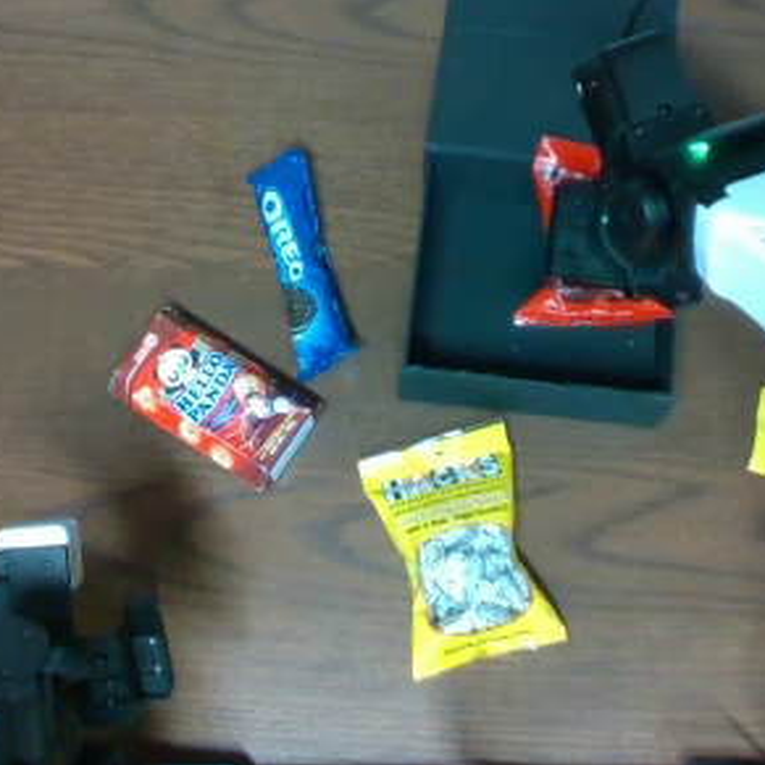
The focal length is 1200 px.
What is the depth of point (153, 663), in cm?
71.4
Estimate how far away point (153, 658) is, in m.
0.712
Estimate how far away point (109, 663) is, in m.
0.687
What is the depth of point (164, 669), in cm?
71.6
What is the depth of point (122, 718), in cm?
70.7
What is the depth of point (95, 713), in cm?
70.5
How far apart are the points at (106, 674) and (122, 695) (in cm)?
1.8
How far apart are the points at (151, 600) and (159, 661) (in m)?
0.038
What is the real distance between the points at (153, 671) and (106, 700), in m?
0.032
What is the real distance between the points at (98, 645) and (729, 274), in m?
0.401
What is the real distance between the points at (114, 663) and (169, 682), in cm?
4.7
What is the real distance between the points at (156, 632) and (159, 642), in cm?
0.7
